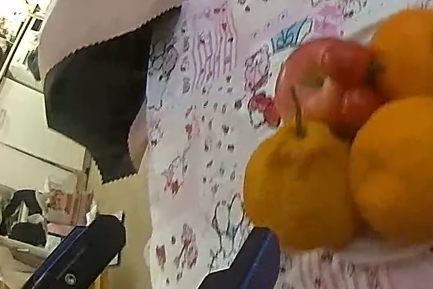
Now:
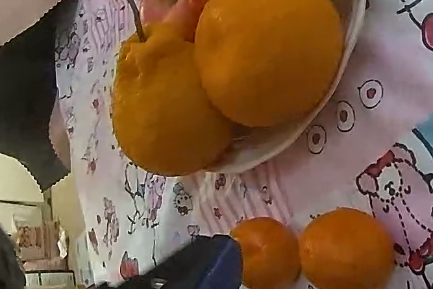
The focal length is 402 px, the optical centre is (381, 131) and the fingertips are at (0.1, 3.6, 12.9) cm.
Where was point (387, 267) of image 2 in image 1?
out of view
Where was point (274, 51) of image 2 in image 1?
[430, 193]
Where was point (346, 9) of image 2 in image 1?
out of view
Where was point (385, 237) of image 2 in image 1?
out of view
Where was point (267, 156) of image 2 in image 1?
[389, 257]
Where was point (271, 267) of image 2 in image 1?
out of view
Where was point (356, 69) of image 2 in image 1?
out of view
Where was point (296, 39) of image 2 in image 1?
out of view
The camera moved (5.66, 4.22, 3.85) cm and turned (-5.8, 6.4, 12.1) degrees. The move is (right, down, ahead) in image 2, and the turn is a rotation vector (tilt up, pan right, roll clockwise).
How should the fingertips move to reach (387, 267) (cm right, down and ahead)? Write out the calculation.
In image 1: out of view, so can't triangulate
Depth ≈ 18.1 cm
Right of the camera ≈ 0.3 cm
Down from the camera ≈ 6.4 cm
From the fingertips = (right, down, depth) - fingertips = (0.3, 6.4, 18.1) - (0.1, 3.6, 12.9) = (0.2, 2.8, 5.2) cm
Would closing now pinch that exact spot? no
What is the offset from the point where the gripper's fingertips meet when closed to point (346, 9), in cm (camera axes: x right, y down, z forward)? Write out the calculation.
In image 1: out of view, so can't triangulate
Depth ≈ 22.0 cm
Right of the camera ≈ -2.0 cm
Down from the camera ≈ -7.0 cm
From the fingertips = (right, down, depth) - fingertips = (-2.0, -7.0, 22.0) - (0.1, 3.6, 12.9) = (-2.1, -10.6, 9.1) cm
Would closing now pinch that exact spot? no
